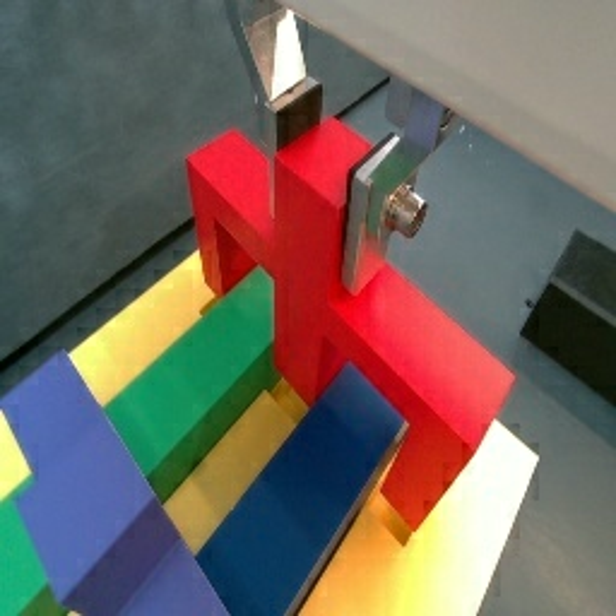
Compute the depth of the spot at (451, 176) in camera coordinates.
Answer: I'd say 16.7 in.
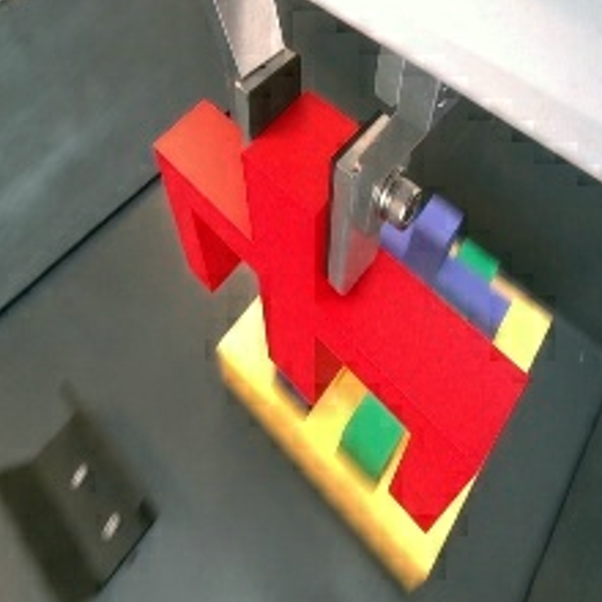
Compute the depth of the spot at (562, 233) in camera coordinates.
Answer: I'd say 17.4 in.
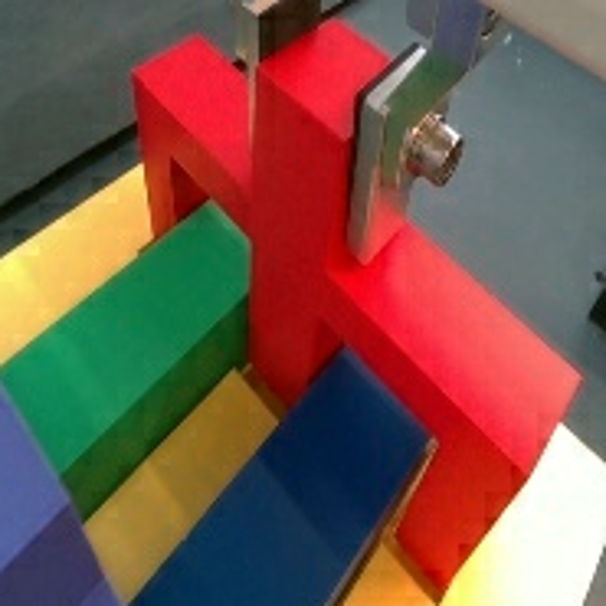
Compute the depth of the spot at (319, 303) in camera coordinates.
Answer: I'd say 6.0 in.
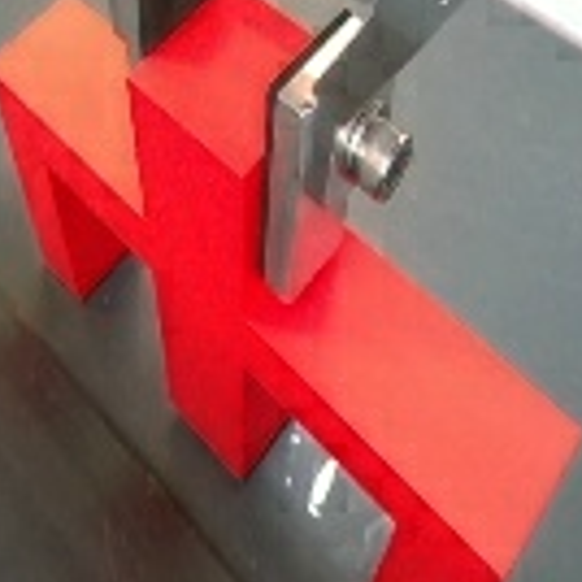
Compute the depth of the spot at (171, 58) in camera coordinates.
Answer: I'd say 5.0 in.
